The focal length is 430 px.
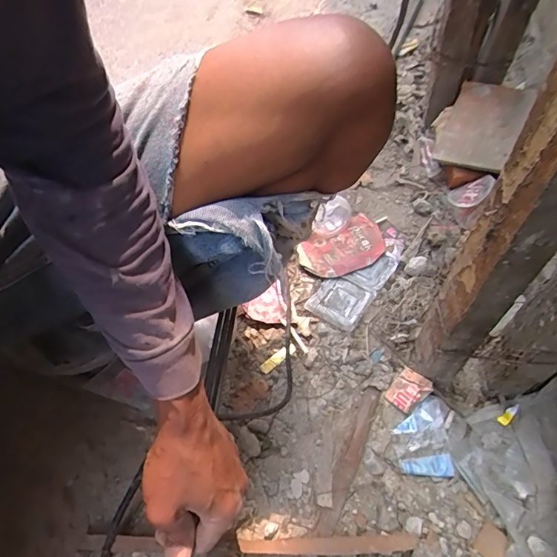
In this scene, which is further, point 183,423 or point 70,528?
point 70,528

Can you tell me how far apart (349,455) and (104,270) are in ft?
1.260

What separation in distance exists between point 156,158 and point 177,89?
2.23 inches

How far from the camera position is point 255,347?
1.958 ft

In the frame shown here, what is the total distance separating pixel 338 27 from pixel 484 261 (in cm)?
22.7

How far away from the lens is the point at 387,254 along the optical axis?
681 mm

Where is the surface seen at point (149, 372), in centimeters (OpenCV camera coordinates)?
(-10.2, 7.4, 33.7)

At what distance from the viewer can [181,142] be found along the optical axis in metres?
0.330

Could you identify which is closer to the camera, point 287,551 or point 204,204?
point 204,204

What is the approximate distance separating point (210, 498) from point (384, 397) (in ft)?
0.979

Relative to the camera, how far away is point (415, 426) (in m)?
0.541

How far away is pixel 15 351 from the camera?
18.65 inches

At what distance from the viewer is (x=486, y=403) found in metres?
0.566

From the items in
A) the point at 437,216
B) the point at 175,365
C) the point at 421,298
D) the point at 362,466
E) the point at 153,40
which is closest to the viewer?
the point at 175,365

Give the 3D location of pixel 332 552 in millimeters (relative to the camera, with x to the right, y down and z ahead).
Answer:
(58, 295, 457)

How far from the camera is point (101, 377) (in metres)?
0.506

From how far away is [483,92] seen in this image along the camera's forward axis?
73.5cm

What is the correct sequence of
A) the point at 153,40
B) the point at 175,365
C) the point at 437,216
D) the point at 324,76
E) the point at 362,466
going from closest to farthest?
the point at 324,76
the point at 175,365
the point at 362,466
the point at 437,216
the point at 153,40

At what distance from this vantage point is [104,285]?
30.7 cm

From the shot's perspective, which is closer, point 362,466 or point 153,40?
point 362,466

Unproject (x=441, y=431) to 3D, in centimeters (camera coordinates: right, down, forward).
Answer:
(20.4, 19.1, 53.3)

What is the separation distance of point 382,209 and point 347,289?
0.610 ft

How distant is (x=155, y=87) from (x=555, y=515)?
595 mm
